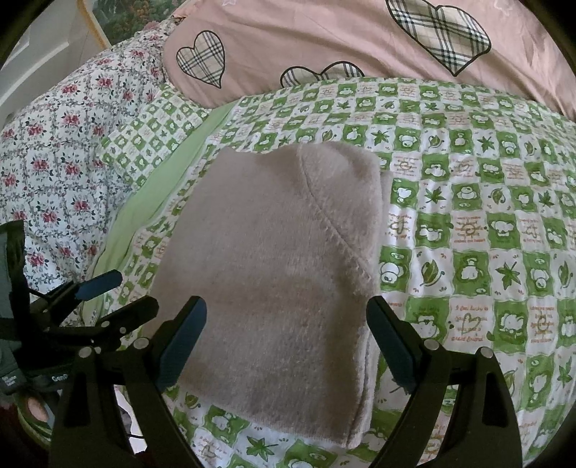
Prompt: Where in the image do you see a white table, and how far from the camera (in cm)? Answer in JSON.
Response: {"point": null, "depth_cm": null}

Prompt: The garment seen at [274, 274] is how far from the camera (cm)? Answer in JSON.
Response: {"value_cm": 16.2}

